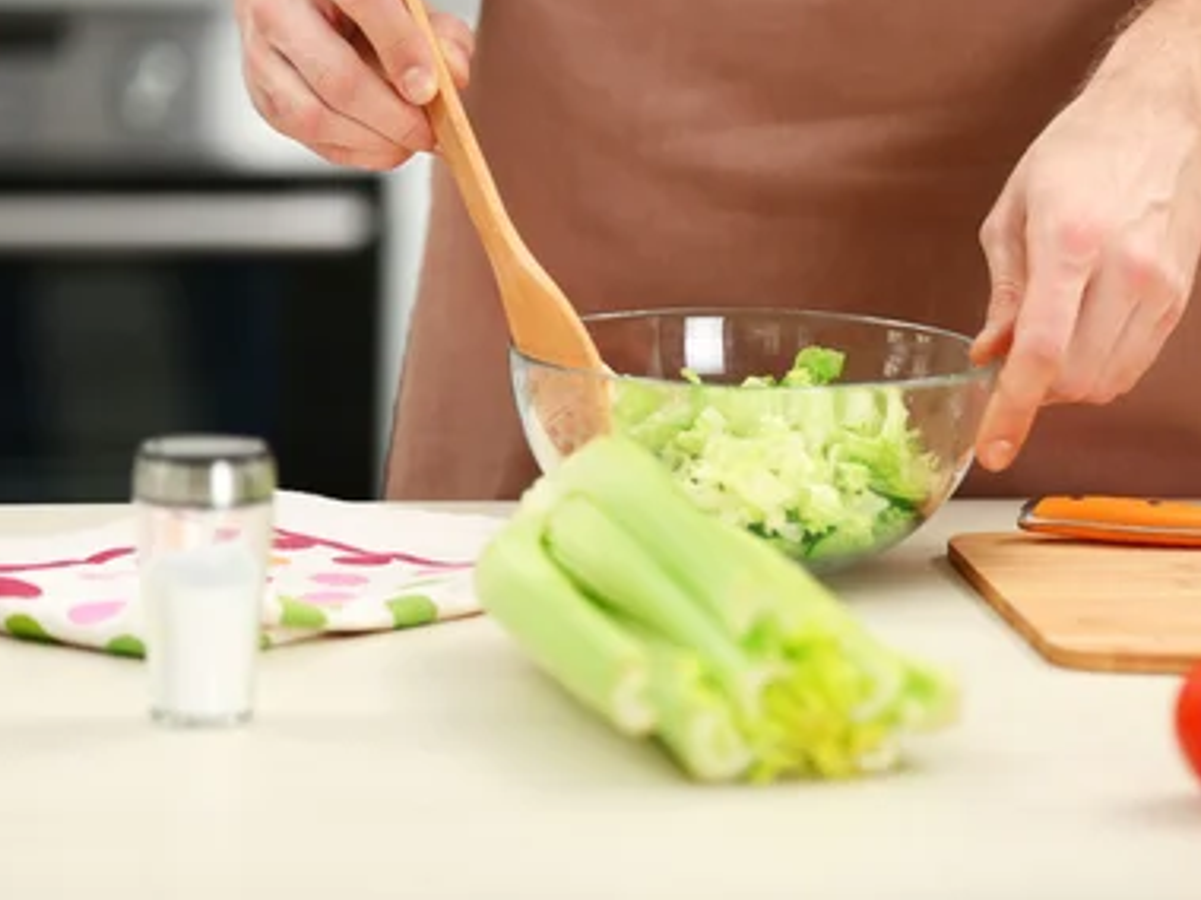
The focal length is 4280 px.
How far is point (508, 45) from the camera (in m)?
2.37
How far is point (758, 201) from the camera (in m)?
2.28
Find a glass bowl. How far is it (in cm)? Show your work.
Location: (777, 416)
Opposite edges: (511, 378), (968, 448)
Span in the image = sqrt((968 - 511)**2 + (448 - 378)**2) = 462 px
Real span ~ 20.4 cm
Depth = focal length * real span / span in the image = 4280 * 20.4 / 462 = 189.0 cm
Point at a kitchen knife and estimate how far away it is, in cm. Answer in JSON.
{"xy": [1199, 527], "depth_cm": 197.9}
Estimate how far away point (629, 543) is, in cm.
165.7
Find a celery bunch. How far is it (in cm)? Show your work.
Location: (698, 629)
Opposite edges: (508, 527), (901, 749)
Span in the image = sqrt((901 - 508)**2 + (749 - 527)**2) = 451 px
Real span ~ 17.0 cm
Depth = focal length * real span / span in the image = 4280 * 17.0 / 451 = 161.3 cm
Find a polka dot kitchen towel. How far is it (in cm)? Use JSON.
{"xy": [99, 575], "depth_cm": 187.4}
